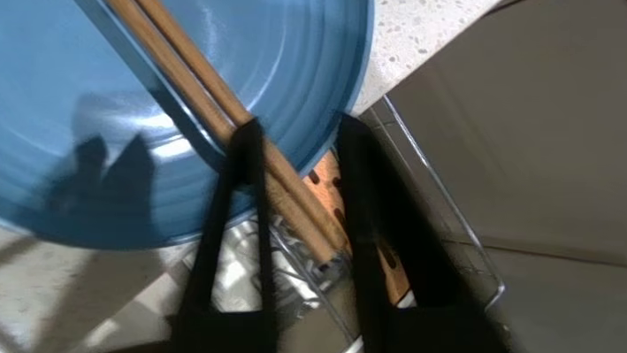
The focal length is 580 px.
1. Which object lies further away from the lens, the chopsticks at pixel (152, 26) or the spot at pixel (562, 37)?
the spot at pixel (562, 37)
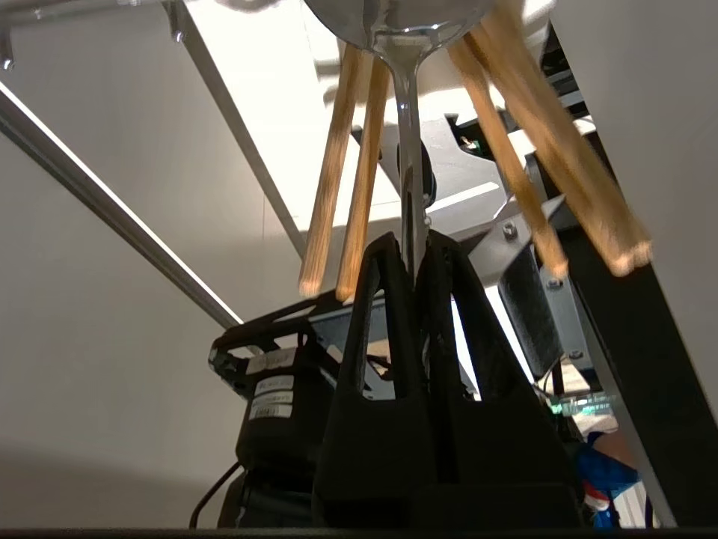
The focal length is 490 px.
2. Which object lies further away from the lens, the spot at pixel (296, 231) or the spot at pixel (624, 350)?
the spot at pixel (296, 231)
